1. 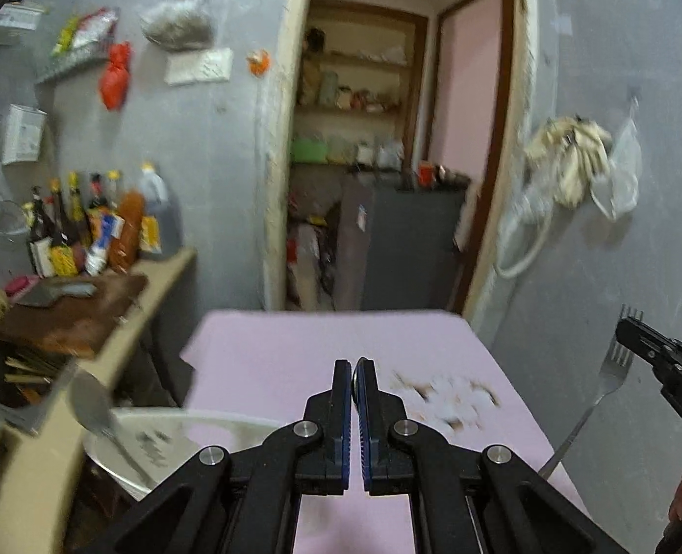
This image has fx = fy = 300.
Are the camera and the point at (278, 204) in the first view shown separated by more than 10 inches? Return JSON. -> {"estimate": true}
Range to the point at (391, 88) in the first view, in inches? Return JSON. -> {"estimate_in": 72.3}
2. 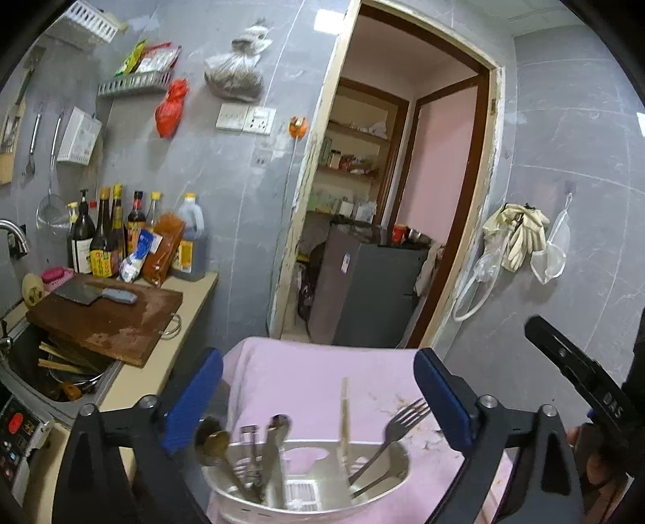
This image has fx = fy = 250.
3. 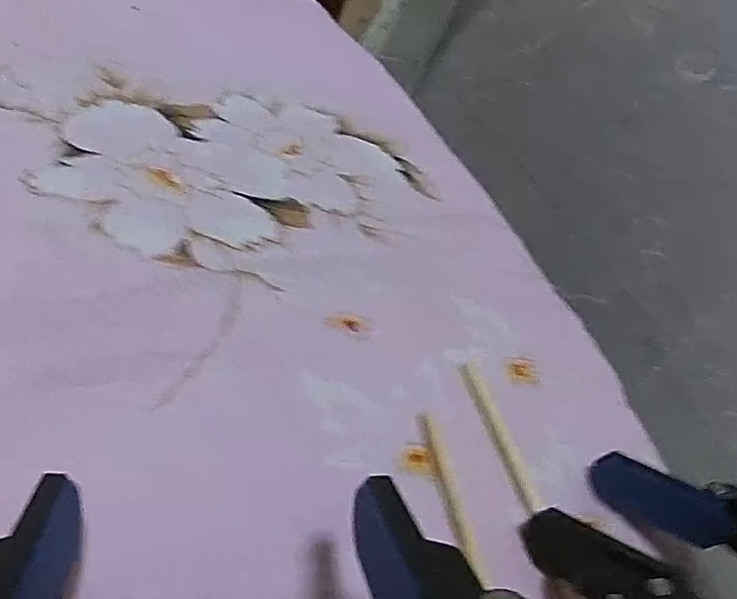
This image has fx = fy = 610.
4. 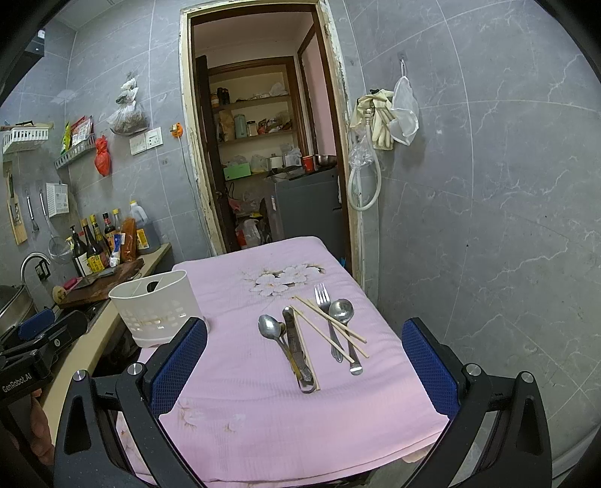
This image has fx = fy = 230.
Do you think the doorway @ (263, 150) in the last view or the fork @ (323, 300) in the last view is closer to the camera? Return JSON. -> {"estimate": "fork"}
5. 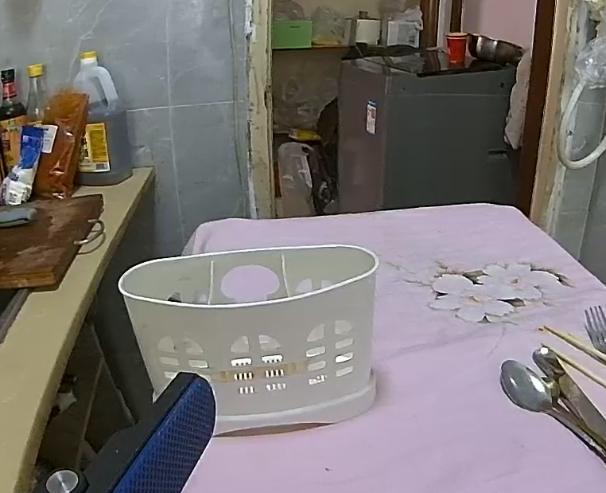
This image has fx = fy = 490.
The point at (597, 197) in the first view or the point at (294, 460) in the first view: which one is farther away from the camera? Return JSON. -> {"estimate": "point at (597, 197) in the first view"}
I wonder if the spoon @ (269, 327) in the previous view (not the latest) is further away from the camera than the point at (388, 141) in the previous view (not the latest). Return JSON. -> {"estimate": false}
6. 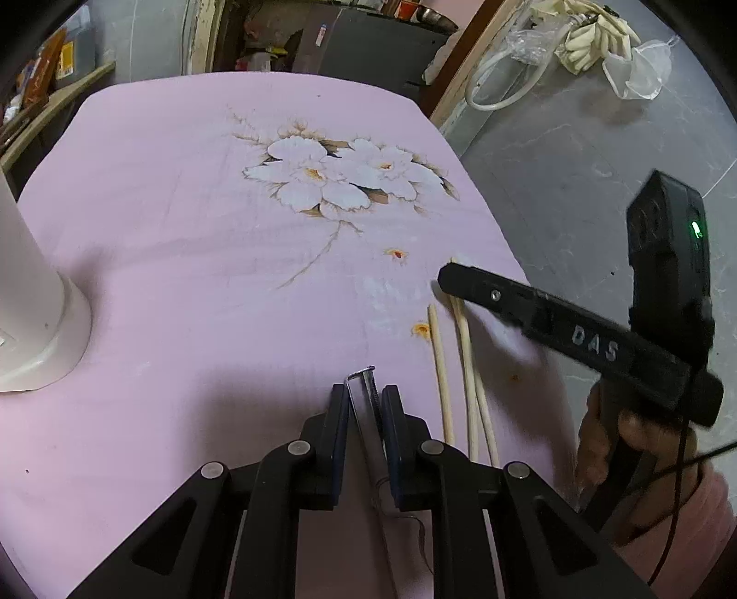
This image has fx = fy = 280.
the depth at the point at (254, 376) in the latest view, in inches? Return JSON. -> {"estimate_in": 4.6}
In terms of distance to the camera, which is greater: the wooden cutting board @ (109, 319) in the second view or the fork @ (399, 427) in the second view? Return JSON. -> {"estimate": "wooden cutting board"}
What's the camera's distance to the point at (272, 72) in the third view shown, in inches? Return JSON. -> {"estimate_in": 12.7}
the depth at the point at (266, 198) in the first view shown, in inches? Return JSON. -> {"estimate_in": 30.2}
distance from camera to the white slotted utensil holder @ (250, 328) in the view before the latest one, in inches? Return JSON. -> {"estimate_in": 12.8}
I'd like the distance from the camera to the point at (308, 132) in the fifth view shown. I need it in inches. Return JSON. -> {"estimate_in": 82.9}
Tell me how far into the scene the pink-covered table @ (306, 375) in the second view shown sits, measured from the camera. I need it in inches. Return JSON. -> {"estimate_in": 17.7}
